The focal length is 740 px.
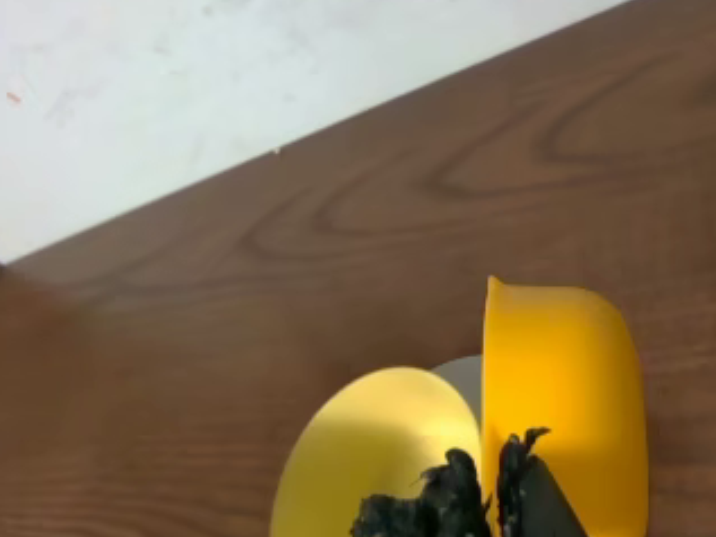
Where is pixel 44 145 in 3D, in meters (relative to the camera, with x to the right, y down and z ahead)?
(-0.298, -0.120, 0.757)

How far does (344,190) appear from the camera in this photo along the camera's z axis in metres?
0.587

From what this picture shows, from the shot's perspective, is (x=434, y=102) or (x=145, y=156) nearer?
(x=434, y=102)

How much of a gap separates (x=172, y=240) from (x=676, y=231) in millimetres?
510

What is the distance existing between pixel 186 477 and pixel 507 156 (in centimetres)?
32.1

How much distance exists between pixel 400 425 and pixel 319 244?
0.247m

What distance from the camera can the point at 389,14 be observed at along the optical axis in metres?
0.526

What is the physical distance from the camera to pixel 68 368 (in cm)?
75.5

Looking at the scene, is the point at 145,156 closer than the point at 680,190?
No

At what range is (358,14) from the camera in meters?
0.533

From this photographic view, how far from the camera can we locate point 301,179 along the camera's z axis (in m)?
0.636

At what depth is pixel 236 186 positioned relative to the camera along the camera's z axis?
71.1 cm

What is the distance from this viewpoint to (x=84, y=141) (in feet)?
2.427

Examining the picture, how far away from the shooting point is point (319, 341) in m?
0.520

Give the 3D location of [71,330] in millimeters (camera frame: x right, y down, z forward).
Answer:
(-285, 62, 792)

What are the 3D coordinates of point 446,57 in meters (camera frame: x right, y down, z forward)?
(0.068, -0.160, 0.548)

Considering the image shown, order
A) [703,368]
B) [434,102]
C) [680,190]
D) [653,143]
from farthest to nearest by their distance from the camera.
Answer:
[434,102] → [653,143] → [680,190] → [703,368]

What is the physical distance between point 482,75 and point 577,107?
10.4cm

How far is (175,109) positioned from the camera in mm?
670

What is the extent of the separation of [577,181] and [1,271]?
83.6 cm

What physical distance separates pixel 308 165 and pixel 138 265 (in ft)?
0.753

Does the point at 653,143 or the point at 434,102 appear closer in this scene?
the point at 653,143

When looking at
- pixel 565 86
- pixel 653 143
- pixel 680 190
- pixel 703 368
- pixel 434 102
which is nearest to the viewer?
pixel 703 368
